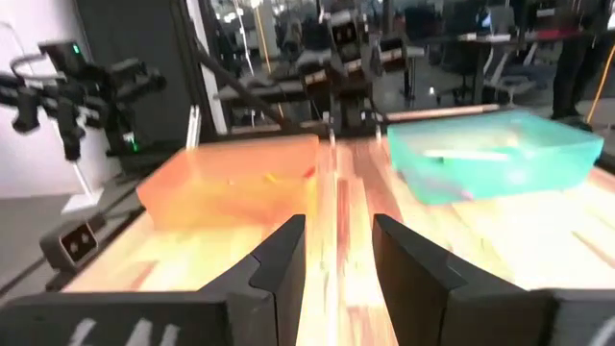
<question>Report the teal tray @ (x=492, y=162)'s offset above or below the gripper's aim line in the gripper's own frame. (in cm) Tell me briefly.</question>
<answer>Move the gripper 7.1 cm down.</answer>
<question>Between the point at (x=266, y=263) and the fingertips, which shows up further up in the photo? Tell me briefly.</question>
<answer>The fingertips are further up in the photo.</answer>
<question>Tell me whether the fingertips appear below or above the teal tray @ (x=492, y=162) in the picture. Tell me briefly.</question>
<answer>In the picture, the fingertips are below the teal tray @ (x=492, y=162).</answer>
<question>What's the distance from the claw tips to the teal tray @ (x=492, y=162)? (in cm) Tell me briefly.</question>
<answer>36.2 cm.</answer>
